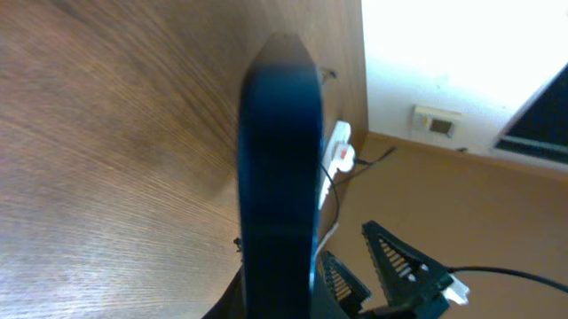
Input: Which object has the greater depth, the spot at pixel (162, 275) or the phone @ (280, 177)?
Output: The spot at pixel (162, 275)
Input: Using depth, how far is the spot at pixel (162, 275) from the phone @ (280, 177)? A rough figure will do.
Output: 28 centimeters
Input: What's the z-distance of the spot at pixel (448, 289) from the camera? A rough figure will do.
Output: 27 centimeters
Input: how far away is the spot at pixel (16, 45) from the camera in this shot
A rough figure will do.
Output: 14 centimeters
